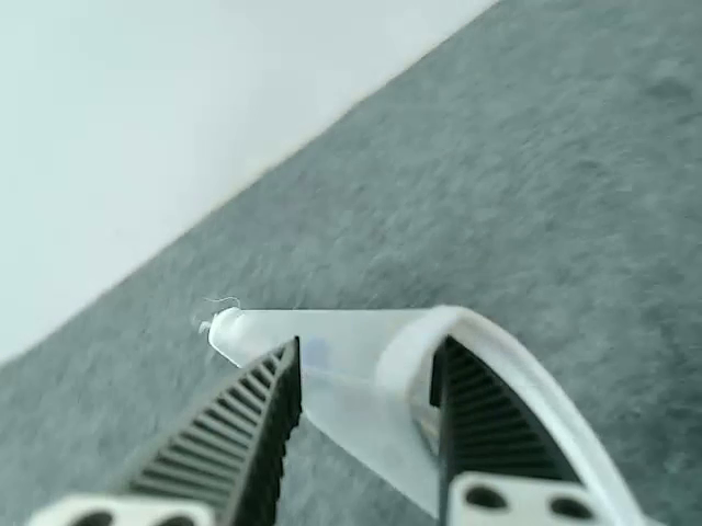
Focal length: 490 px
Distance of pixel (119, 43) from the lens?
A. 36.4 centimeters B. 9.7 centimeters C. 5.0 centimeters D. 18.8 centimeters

A. 36.4 centimeters

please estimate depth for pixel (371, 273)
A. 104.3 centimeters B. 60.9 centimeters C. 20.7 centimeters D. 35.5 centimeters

D. 35.5 centimeters

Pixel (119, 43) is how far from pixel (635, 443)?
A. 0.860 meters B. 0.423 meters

B. 0.423 meters

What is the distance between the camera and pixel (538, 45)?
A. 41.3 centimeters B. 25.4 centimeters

A. 41.3 centimeters

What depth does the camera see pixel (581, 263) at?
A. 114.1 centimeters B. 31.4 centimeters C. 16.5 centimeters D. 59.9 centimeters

B. 31.4 centimeters

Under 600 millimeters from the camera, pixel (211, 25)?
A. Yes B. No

A. Yes

